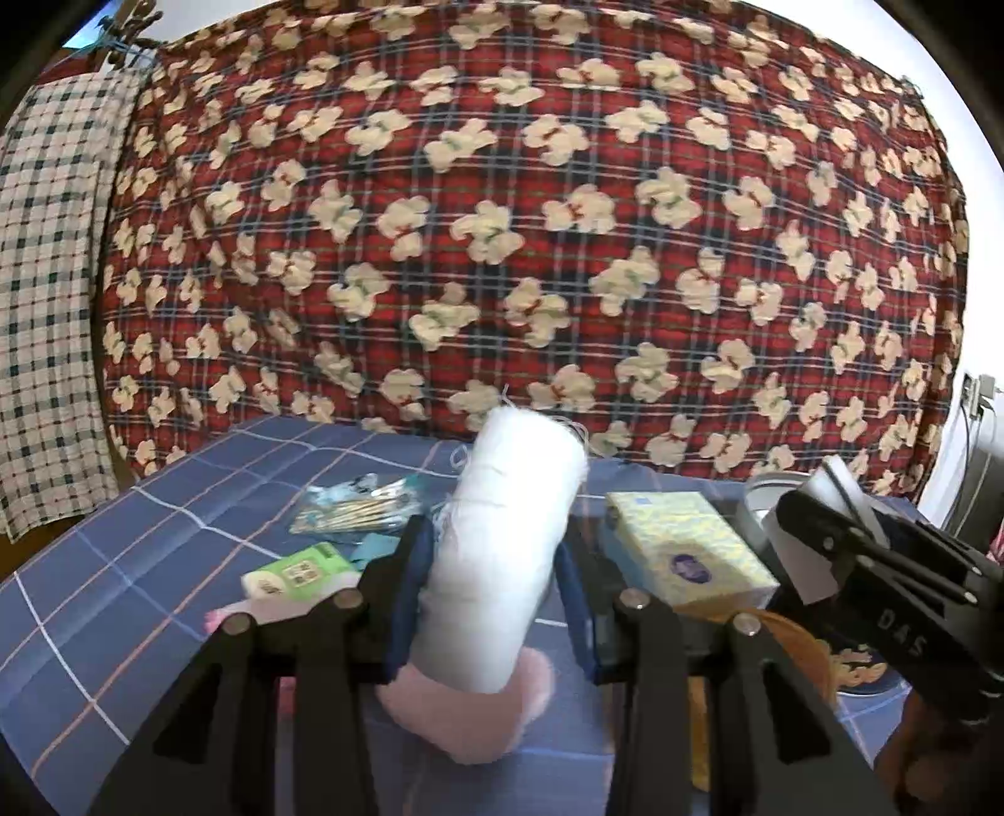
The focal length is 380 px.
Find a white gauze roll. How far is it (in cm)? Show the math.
Pixel: (508, 539)
Opposite edges: (441, 531), (551, 569)
Apparent size = √((551 − 441)² + (569 − 531)²) = 116 px
Actual size ≈ 3.1 cm
Distance = focal length × actual size / apparent size = 380 × 3.1 / 116 = 10.2 cm
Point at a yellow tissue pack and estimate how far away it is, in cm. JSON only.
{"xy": [683, 553], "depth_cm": 21.6}
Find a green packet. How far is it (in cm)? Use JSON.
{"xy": [294, 572], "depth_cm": 20.2}
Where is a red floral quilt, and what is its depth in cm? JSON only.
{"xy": [502, 220], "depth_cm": 36.7}
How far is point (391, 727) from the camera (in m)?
0.141
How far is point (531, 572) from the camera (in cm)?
9.4
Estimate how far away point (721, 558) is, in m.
0.208
